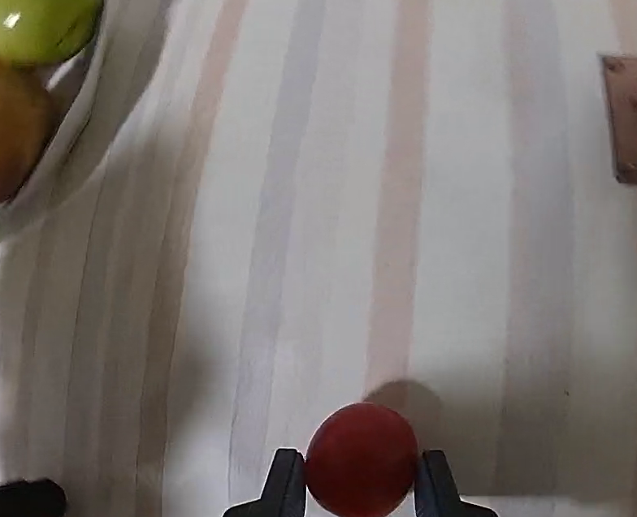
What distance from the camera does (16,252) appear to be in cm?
22.4

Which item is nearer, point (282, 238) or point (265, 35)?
point (282, 238)

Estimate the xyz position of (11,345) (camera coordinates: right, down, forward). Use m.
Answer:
(-0.150, 0.036, 0.209)

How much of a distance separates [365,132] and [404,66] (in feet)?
0.095

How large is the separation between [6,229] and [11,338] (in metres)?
0.062

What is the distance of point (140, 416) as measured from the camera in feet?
0.545

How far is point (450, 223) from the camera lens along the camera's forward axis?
0.464 ft

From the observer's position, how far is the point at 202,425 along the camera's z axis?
0.508 feet

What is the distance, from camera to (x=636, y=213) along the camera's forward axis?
0.121 meters

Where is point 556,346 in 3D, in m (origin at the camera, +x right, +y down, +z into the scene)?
(0.063, 0.022, 0.121)

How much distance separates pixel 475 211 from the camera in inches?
5.50

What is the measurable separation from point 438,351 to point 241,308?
0.064 m

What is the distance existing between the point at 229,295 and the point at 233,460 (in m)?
0.053

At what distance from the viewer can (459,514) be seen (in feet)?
0.264

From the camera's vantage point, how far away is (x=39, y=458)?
0.184 m

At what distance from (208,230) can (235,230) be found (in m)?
0.012

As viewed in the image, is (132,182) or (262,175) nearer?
(262,175)

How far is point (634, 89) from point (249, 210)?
0.437 feet

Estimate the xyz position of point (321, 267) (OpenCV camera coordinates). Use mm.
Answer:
(1, 3, 154)

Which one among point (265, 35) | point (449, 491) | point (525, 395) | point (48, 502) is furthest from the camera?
point (265, 35)

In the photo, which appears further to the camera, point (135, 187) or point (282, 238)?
point (135, 187)

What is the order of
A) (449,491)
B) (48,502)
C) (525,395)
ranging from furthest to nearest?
(48,502) → (525,395) → (449,491)

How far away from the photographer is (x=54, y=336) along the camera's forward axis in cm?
19.6
